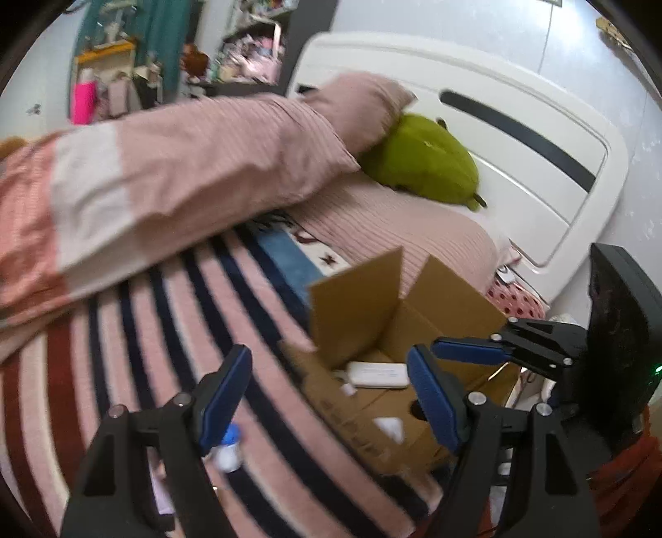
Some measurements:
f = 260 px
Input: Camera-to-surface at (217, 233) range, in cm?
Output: 49.4 cm.
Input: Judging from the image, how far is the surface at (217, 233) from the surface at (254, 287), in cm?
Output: Best guess: 17.7 cm.
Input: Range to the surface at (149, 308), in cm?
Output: It's 32.9 cm away.
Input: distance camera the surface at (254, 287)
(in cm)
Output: Close to 41.1 cm.
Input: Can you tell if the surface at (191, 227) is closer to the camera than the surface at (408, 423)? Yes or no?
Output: No.
